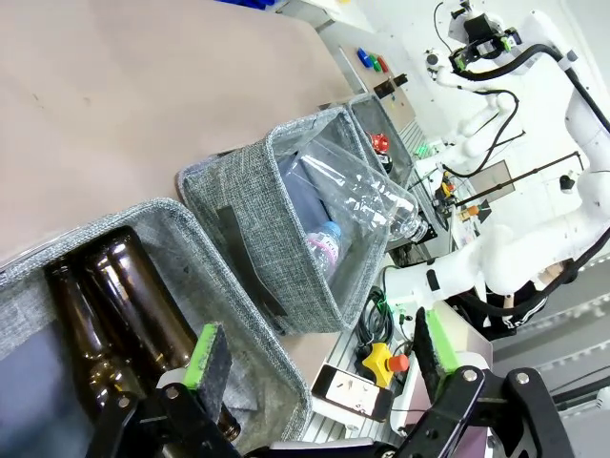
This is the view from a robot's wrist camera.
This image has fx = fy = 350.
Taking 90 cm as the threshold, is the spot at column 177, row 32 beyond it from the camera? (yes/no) no
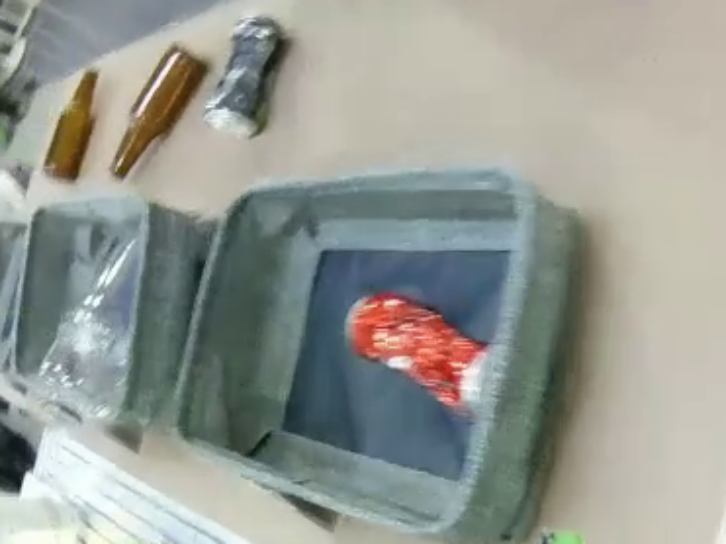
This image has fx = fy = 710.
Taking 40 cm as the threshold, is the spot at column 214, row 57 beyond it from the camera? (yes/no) yes
